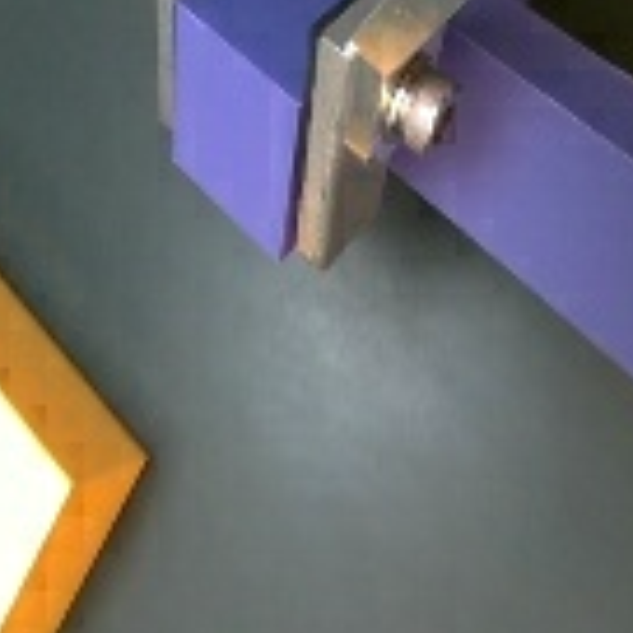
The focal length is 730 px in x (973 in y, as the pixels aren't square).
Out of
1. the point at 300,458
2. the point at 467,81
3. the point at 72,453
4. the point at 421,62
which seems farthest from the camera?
the point at 300,458

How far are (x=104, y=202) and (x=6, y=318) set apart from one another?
4.8 cm

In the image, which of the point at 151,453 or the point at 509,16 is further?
the point at 151,453

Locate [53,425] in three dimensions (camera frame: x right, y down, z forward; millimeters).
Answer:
(-84, 26, 225)

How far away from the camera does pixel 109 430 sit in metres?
0.250

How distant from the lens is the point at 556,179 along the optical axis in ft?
0.467

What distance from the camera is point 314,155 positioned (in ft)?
0.418

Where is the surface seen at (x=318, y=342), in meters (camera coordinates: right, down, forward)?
(0.000, 0.006, 0.247)

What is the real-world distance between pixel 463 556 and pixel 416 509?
0.017m

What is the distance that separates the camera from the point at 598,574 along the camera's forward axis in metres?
0.228

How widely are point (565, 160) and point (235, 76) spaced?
0.062m

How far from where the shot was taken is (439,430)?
0.238m

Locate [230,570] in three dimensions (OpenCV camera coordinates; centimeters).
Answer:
(-3.0, 6.6, 25.4)

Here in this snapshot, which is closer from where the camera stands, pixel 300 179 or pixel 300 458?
pixel 300 179

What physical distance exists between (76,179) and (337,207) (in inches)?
6.57

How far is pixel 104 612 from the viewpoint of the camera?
0.266 metres

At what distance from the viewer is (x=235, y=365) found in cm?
25.4

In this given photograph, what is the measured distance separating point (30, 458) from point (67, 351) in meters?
0.062

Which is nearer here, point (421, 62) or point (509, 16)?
point (421, 62)

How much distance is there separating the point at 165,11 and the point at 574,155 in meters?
0.079

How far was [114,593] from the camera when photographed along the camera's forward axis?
0.867 ft

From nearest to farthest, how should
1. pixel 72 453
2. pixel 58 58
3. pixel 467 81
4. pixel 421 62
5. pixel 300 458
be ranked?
pixel 421 62 → pixel 467 81 → pixel 72 453 → pixel 300 458 → pixel 58 58

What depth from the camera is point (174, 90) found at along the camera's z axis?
0.474ft
